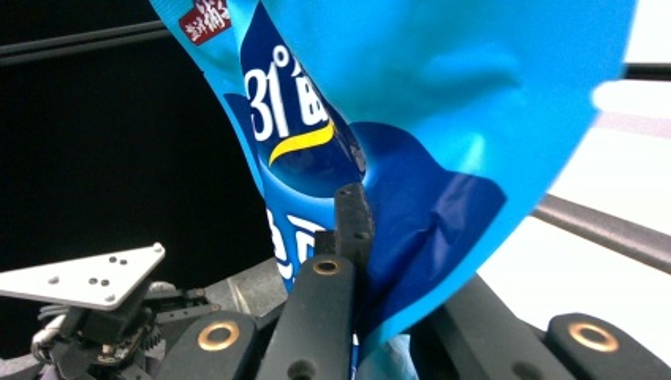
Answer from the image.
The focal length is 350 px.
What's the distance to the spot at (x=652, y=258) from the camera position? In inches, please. 47.3 inches
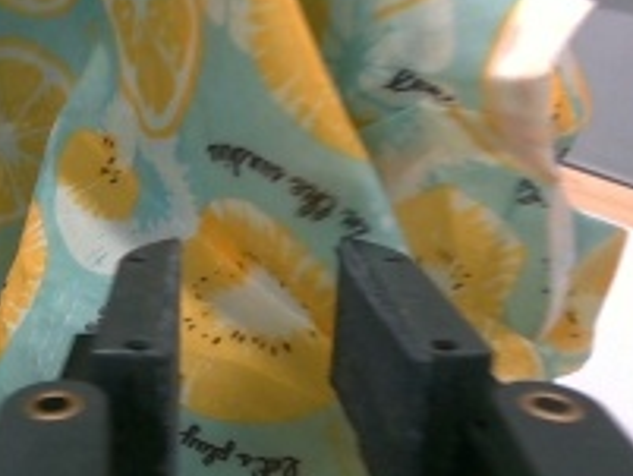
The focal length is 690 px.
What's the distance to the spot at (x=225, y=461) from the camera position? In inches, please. 5.4 inches
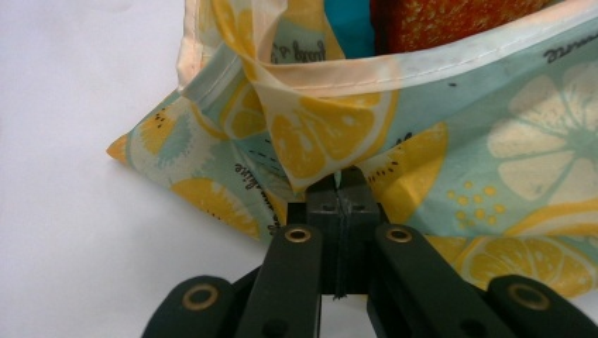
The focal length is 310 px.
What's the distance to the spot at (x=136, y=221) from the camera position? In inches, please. 5.2 inches
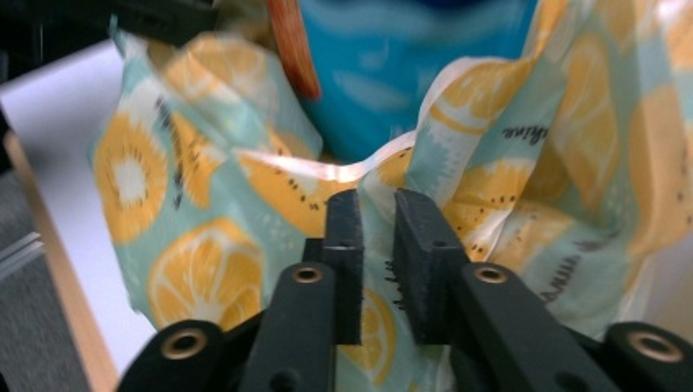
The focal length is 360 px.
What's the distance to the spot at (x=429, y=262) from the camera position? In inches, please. 2.8 inches
